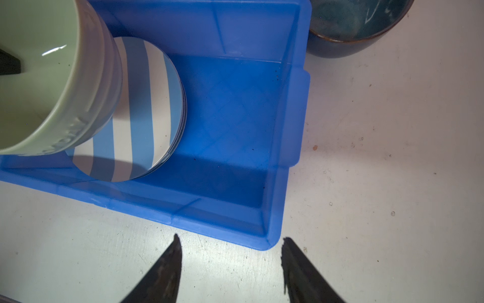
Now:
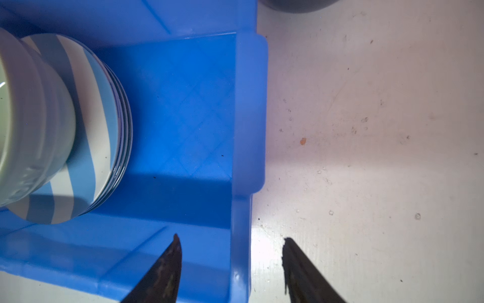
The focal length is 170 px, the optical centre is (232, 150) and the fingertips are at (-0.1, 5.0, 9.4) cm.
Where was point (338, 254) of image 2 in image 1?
[333, 236]
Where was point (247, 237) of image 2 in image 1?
[283, 196]
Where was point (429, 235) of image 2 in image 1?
[400, 229]
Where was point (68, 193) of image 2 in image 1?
[128, 159]
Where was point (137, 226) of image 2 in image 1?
[181, 193]
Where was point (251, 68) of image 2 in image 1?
[298, 90]
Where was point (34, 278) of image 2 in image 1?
[119, 210]
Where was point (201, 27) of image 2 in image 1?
[250, 53]
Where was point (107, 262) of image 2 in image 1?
[171, 208]
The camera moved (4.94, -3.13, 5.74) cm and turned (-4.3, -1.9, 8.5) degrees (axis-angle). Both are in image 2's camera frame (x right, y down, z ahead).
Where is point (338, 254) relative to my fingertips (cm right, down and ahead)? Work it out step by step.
Match in image 1: (333, 236)
Lens distortion: small
Corrected for the turn = (333, 236) rotated by (4.3, 1.9, -8.5) degrees = (348, 206)
Parallax in y = 206 - 254 = -48 px
Pixels from centre = 206 - 150 = 56 px
Depth = (focal length * move down - pixels from centre * move ahead) / parallax = (170 * (-3.13) - 56 * 5.74) / (-48) = (-532.1 - 321.44) / (-48) = -853.54 / (-48) = 17.8 cm
Right of the camera ≈ 11.2 cm
Down from the camera ≈ 10.2 cm
Offset = (right, down, depth) - fingertips = (11.2, 10.2, 17.8) - (-0.1, 5.0, 9.4) = (11.3, 5.2, 8.4) cm
Between the fingers? no
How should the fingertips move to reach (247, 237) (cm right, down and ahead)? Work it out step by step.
Match in image 1: (283, 196)
Lens distortion: small
Corrected for the turn = (283, 196) rotated by (4.3, 1.9, -8.5) degrees = (294, 175)
Parallax in y = 175 - 237 = -62 px
Pixels from centre = 175 - 150 = 25 px
Depth = (focal length * move down - pixels from centre * move ahead) / parallax = (170 * (-3.13) - 25 * 5.74) / (-62) = (-532.1 - 143.5) / (-62) = -675.6 / (-62) = 10.9 cm
Right of the camera ≈ 1.0 cm
Down from the camera ≈ 5.2 cm
Offset = (right, down, depth) - fingertips = (1.0, 5.2, 10.9) - (-0.1, 5.0, 9.4) = (1.1, 0.2, 1.5) cm
Between the fingers? maybe
